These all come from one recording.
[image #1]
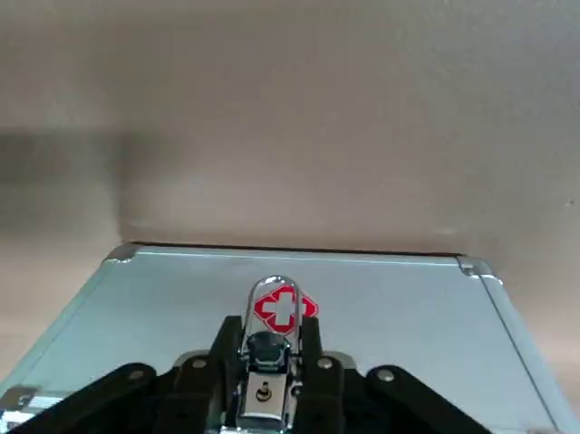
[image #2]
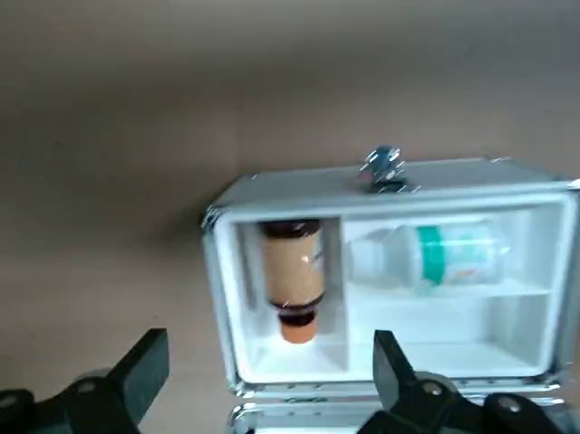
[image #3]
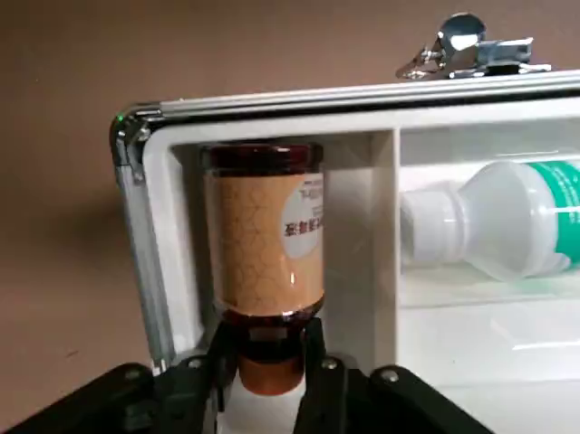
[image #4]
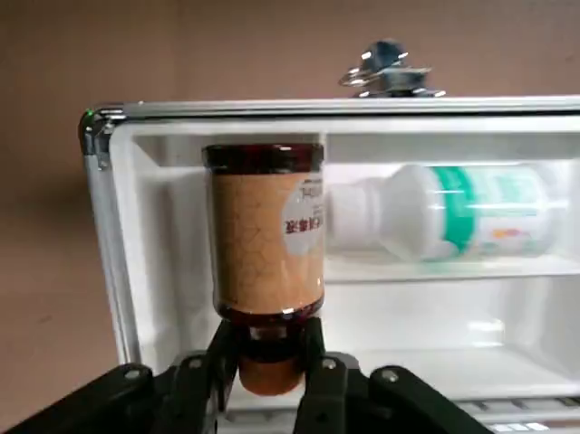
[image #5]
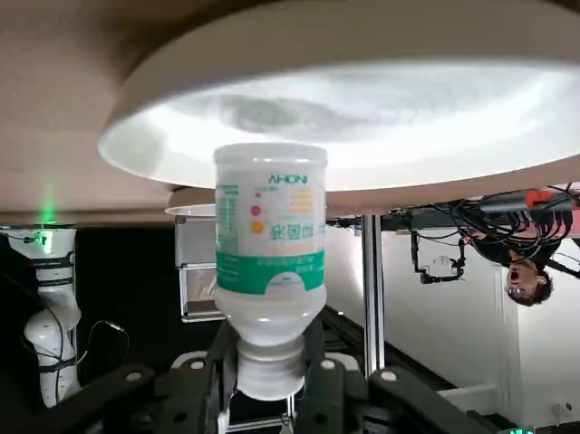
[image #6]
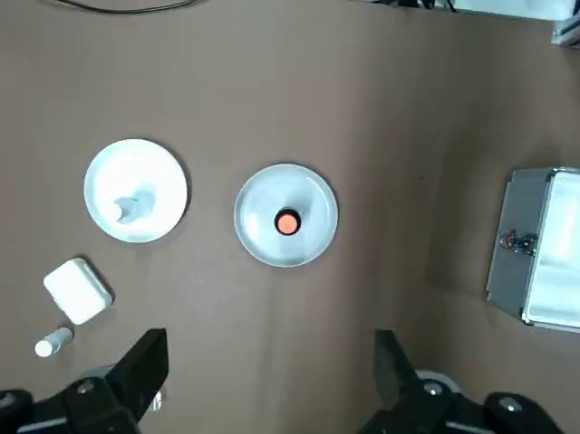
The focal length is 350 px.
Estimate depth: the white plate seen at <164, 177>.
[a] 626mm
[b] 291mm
[a] 626mm
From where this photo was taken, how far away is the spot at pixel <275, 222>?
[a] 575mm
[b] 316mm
[a] 575mm
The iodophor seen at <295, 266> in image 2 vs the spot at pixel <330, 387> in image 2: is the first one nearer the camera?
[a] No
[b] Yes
[b] Yes
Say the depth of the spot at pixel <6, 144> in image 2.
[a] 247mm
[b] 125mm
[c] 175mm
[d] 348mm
[d] 348mm
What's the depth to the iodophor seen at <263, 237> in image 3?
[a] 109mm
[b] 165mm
[a] 109mm
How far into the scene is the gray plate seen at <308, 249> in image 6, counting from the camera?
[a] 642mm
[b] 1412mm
[a] 642mm
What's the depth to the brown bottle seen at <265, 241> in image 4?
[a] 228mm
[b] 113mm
[b] 113mm
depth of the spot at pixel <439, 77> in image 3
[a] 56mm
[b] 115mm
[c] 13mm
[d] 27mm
[b] 115mm
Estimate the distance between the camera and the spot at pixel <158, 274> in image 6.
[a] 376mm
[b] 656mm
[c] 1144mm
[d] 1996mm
[b] 656mm
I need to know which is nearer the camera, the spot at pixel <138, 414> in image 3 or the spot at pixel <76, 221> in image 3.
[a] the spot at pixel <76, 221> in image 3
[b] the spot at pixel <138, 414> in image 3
[b] the spot at pixel <138, 414> in image 3
